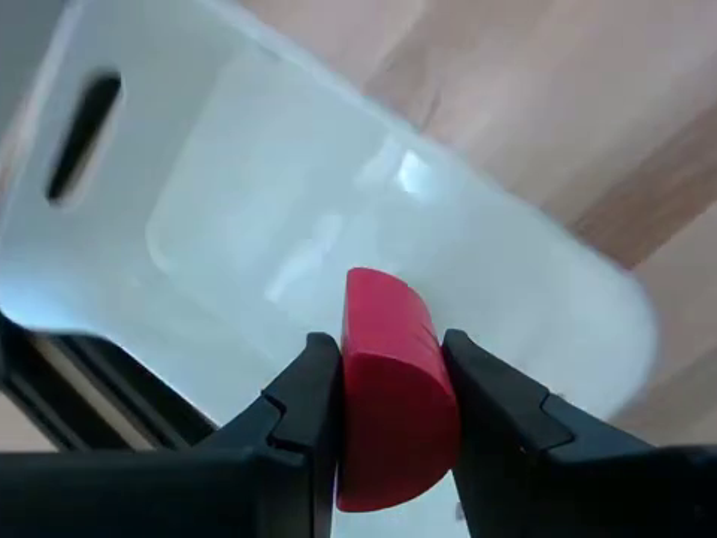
How much distance separates the camera from the surface at column 442, row 413?
[1] 3.2 inches [2] 1.7 inches [3] 5.8 inches
1
What distance is the red rounded block seen at column 390, row 392 from the camera at?
[1] 2.2 inches [2] 3.1 inches
2
Pick the farther one: the surface at column 659, row 431 or the surface at column 360, row 426.
[1] the surface at column 659, row 431 [2] the surface at column 360, row 426
1
closest to cam between the surface at column 374, row 390 and the surface at column 690, row 308?
[1] the surface at column 374, row 390 [2] the surface at column 690, row 308
1
